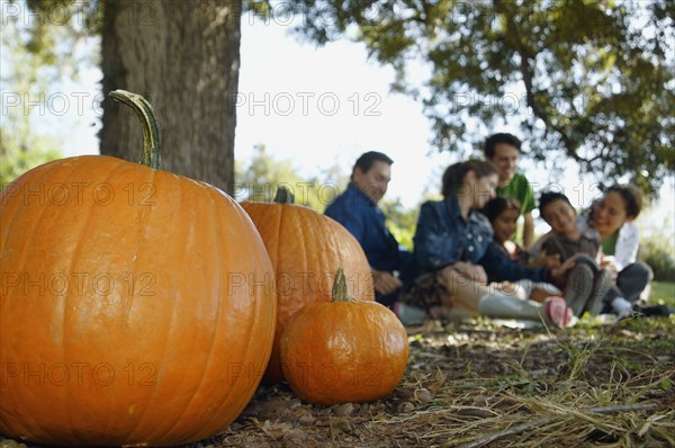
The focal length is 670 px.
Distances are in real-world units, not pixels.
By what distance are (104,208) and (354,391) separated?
39.9 inches

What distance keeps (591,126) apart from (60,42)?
10018 millimetres

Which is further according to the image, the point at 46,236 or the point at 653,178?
the point at 653,178

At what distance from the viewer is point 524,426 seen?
1.75 meters

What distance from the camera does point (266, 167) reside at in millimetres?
24531

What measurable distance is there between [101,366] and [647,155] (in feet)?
22.4

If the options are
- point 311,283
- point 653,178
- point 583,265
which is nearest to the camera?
point 311,283

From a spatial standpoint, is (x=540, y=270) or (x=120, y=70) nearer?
(x=120, y=70)

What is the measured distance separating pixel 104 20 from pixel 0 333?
2640mm

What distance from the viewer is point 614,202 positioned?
6.42 m

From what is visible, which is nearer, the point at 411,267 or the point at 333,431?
the point at 333,431

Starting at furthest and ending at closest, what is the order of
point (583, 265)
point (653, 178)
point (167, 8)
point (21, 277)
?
point (653, 178) > point (583, 265) > point (167, 8) > point (21, 277)

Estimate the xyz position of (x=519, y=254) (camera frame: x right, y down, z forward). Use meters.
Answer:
(1.73, 0.29, 6.36)

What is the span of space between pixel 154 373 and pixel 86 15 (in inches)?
245

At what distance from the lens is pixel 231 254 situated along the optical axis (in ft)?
6.35

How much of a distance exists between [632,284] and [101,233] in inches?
219

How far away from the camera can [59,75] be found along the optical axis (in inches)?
650

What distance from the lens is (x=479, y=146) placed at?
8.12 metres

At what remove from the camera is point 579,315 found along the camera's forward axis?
5441 mm

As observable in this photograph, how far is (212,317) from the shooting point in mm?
1852

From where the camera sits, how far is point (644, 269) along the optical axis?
244 inches

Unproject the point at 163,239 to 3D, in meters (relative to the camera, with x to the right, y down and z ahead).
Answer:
(-0.48, 0.04, 1.83)

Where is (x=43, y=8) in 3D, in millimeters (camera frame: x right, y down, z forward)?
(-2606, -1908, 5906)
